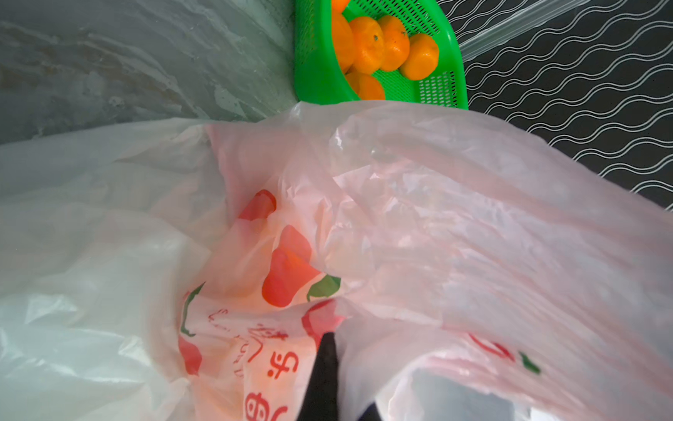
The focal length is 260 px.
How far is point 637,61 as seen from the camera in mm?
507

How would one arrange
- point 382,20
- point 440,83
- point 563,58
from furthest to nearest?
point 563,58, point 440,83, point 382,20

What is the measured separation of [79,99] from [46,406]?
0.17m

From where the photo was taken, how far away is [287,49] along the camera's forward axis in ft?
1.04

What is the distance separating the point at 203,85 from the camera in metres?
0.24

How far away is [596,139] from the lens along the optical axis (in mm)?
558

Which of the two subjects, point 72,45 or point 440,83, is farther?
point 440,83

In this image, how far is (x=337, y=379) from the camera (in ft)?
0.24

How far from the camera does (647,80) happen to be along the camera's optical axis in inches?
19.67

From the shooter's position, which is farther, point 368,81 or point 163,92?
point 368,81

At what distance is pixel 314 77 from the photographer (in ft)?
0.85

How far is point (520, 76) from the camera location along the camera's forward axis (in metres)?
0.65

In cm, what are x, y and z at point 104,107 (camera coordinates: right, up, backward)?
(-17.1, 7.1, -19.3)

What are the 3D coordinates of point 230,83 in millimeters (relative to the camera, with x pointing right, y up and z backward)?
(-107, 121, -262)

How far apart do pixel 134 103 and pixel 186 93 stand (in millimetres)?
41

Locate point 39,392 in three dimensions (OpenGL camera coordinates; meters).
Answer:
(-0.140, -0.080, -0.127)

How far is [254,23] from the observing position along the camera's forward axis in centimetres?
28.9

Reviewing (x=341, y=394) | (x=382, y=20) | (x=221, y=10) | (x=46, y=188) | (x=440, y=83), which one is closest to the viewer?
(x=341, y=394)

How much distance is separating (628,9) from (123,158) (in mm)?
900

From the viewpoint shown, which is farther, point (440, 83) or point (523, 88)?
point (523, 88)

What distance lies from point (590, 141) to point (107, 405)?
2.796 ft

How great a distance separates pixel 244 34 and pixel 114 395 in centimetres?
30.6

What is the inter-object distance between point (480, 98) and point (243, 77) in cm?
70.2
